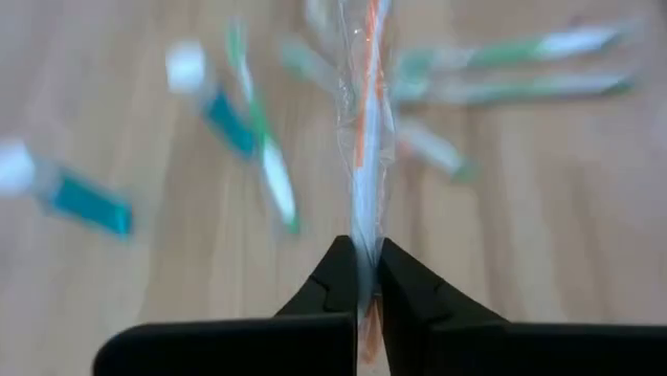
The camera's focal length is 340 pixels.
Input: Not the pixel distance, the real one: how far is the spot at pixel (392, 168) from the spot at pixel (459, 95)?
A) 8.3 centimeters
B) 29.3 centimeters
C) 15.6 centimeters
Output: A
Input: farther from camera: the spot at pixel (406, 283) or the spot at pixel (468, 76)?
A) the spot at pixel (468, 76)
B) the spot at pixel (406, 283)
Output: A
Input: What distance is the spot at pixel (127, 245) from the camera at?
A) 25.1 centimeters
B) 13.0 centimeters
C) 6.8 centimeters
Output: A
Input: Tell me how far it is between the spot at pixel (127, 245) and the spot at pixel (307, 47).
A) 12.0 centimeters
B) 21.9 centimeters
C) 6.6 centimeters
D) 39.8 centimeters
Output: B
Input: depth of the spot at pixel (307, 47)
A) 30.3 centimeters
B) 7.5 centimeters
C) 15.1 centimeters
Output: A
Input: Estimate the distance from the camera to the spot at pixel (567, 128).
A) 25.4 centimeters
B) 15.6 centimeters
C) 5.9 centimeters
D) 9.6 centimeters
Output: A
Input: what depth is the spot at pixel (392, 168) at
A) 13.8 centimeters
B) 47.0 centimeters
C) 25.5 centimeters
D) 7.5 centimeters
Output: C
